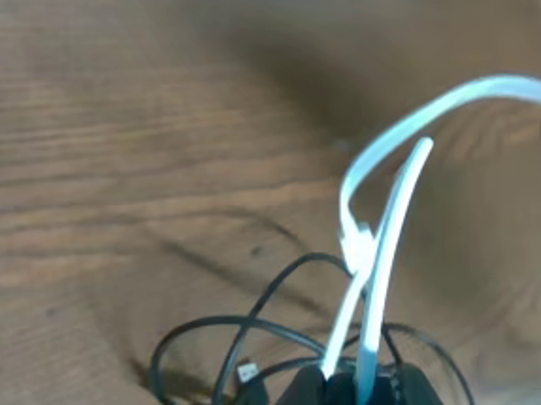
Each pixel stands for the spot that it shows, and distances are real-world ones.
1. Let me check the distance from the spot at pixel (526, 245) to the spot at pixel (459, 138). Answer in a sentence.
The spot at pixel (526, 245) and the spot at pixel (459, 138) are 145 mm apart.
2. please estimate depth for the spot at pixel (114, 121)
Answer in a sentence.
The spot at pixel (114, 121) is at a depth of 427 mm.
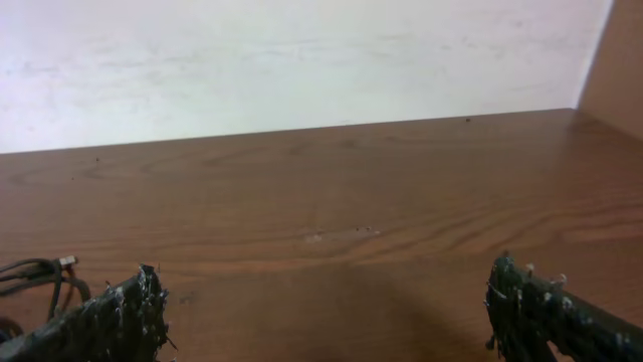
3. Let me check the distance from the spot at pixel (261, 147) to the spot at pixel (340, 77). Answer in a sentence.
The spot at pixel (261, 147) and the spot at pixel (340, 77) are 184 mm apart.
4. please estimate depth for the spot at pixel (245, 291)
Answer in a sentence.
The spot at pixel (245, 291) is at a depth of 302 mm.
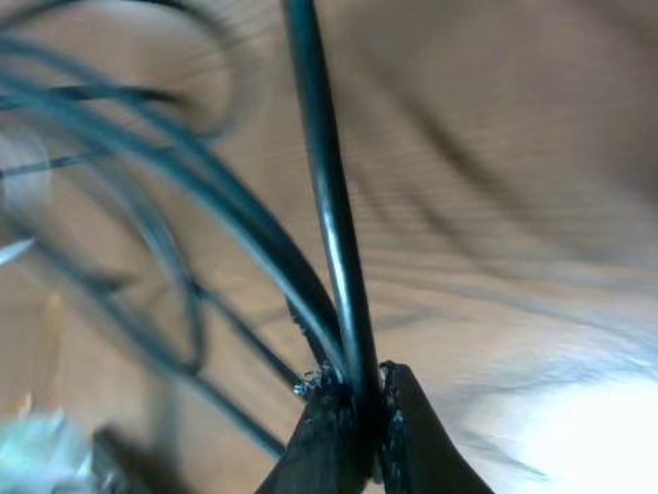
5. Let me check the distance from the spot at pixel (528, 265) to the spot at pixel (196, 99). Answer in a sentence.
The spot at pixel (528, 265) and the spot at pixel (196, 99) are 351 mm apart.
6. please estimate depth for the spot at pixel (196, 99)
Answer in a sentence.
The spot at pixel (196, 99) is at a depth of 422 mm.
